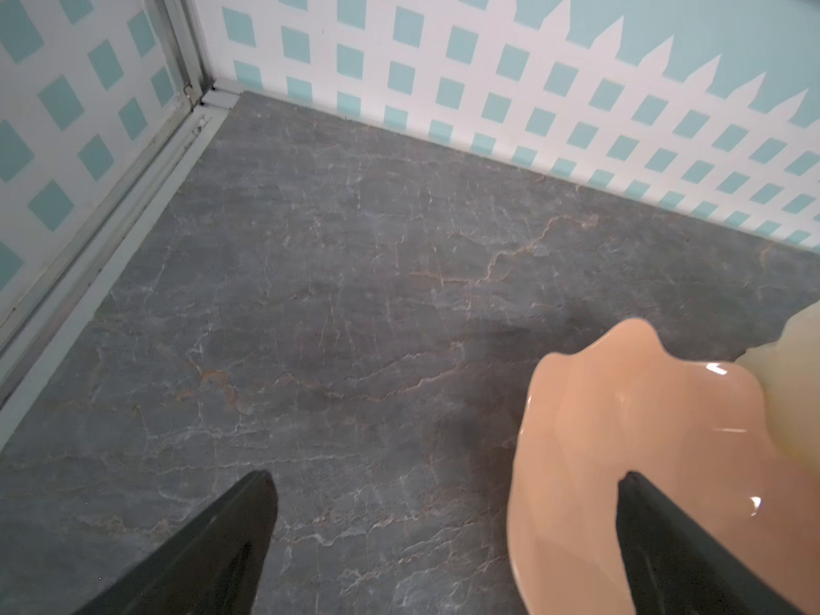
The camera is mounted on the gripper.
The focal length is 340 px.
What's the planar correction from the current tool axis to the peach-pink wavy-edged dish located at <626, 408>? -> right 15.1 cm, down 11.1 cm
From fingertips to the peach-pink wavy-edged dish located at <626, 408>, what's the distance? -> 23.9 cm
